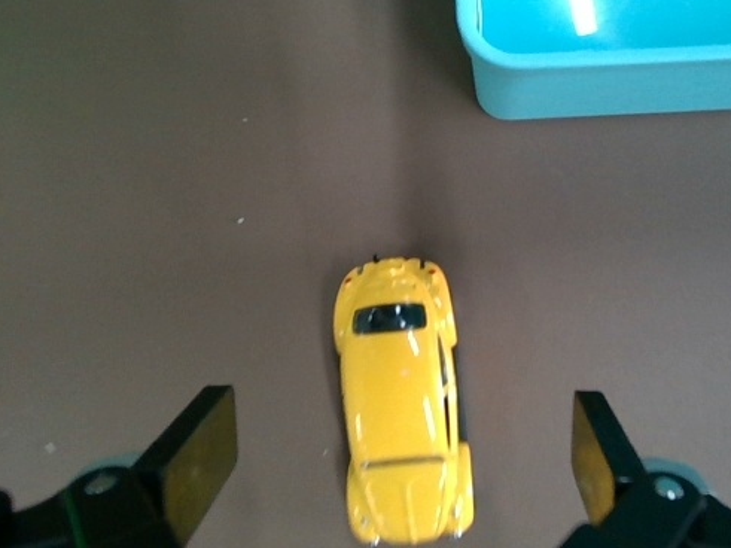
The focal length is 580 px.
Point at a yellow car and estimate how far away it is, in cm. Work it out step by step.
Position in the image: (395, 331)
Opposite edges: (343, 405), (456, 396)
Apparent span = √((456 - 343)² + (405 - 396)²) = 113 px
Actual span ≈ 4.1 cm
Distance from the camera = focal length · actual span / apparent span = 580 · 4.1 / 113 = 21.0 cm
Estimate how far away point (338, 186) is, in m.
0.240
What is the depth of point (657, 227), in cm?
23.4
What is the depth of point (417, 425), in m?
0.203
